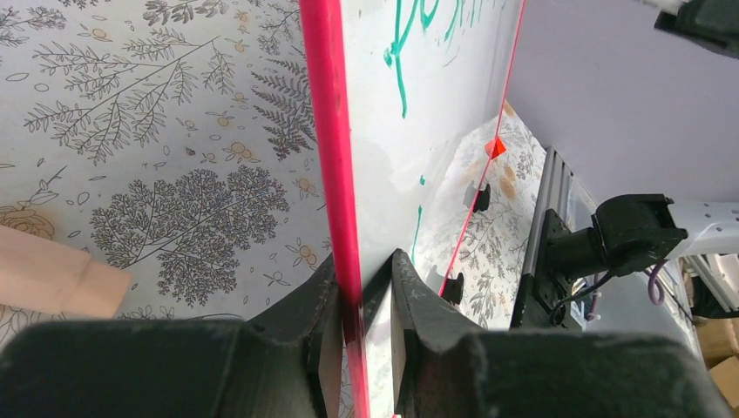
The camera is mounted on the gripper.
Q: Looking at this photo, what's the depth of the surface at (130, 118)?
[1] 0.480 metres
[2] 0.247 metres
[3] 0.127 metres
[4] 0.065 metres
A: [2] 0.247 metres
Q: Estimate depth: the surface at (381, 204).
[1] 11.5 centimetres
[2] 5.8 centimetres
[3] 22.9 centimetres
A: [1] 11.5 centimetres
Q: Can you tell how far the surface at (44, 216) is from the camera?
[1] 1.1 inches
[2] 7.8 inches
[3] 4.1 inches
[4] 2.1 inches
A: [2] 7.8 inches
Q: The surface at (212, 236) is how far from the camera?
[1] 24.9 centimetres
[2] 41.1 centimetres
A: [1] 24.9 centimetres
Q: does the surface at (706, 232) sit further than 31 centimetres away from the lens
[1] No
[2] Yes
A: [2] Yes
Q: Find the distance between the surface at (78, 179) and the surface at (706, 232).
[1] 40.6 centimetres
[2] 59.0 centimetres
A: [2] 59.0 centimetres
